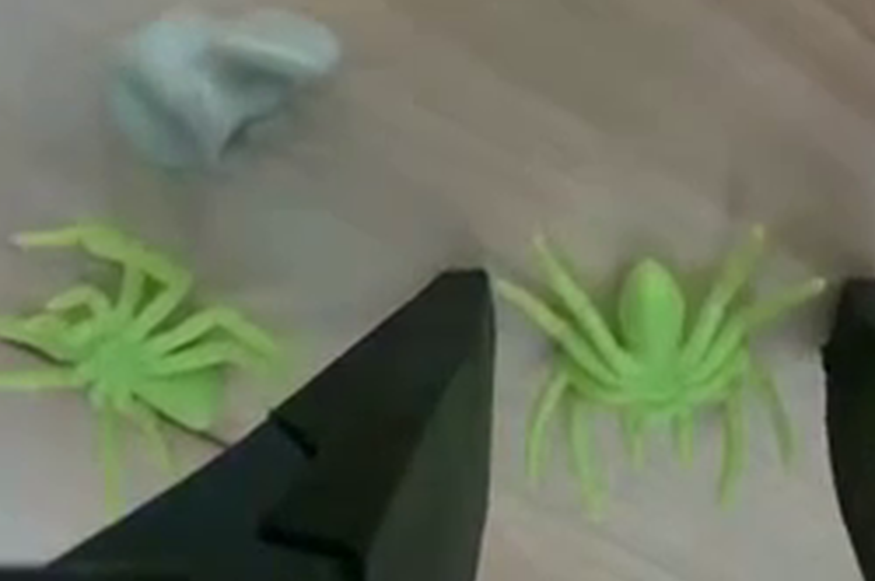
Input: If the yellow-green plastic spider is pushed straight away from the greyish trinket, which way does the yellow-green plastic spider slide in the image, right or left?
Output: right
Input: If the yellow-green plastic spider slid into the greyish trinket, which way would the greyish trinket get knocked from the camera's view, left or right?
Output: left
